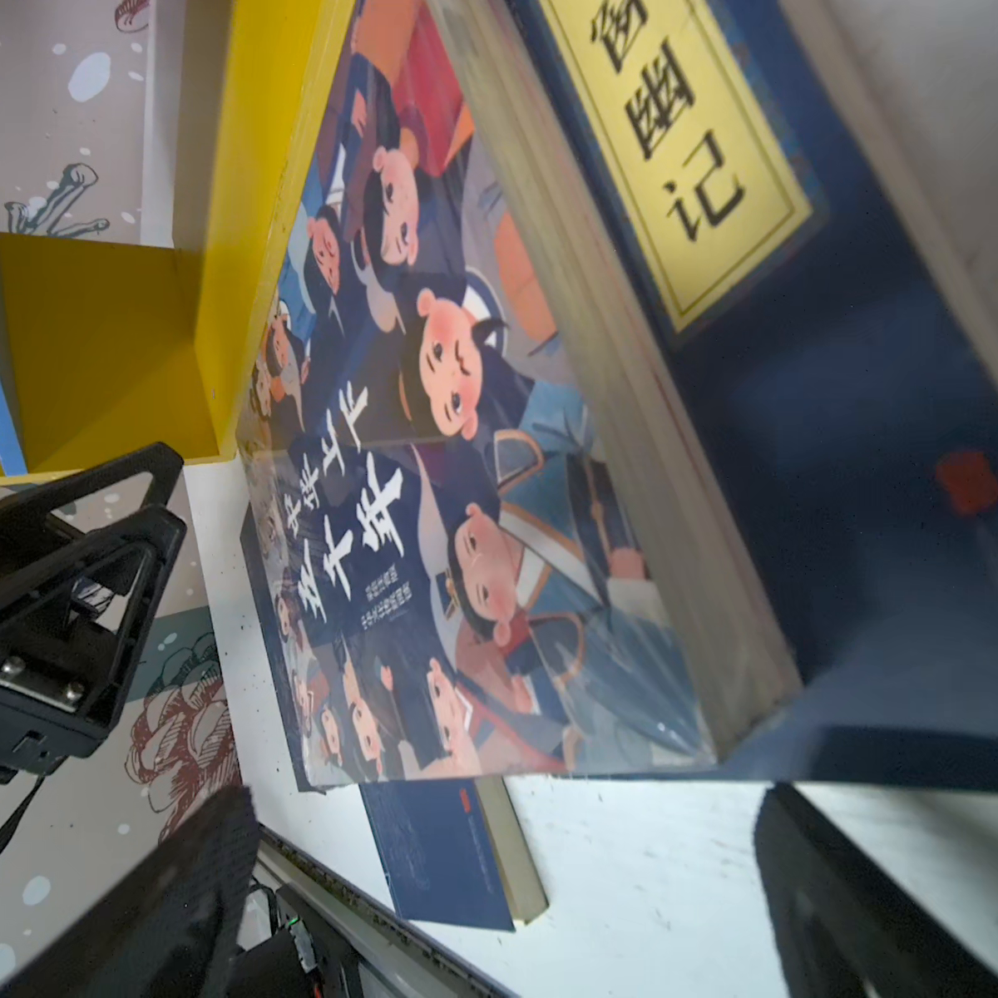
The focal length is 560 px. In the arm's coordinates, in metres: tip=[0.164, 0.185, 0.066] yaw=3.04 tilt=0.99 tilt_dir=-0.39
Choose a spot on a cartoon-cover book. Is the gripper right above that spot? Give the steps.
Cartoon-cover book: at (469, 621)
Where the gripper would land: (585, 764)
Gap right in the picture ≈ -0.038 m
Gap up in the picture ≈ 0.012 m
Picture right, in the arm's axes = (cos(yaw), sin(yaw)) = (cos(3.04), sin(3.04)) = (-0.995, 0.101)
Picture up, in the arm's axes = (-sin(yaw), cos(yaw)) = (-0.101, -0.995)
Move = gap right · picture right + gap up · picture up = -0.038 · (-0.995, 0.101) + 0.012 · (-0.101, -0.995) = (0.037, -0.016) m
Target = tip + move = (0.164, 0.185) + (0.037, -0.016) = (0.201, 0.169) m
Length of the move = √(0.037² + (-0.016)²) = 0.040 m
Lined up (within 0.02 m)? 0.040 ≥ 0.02, so no
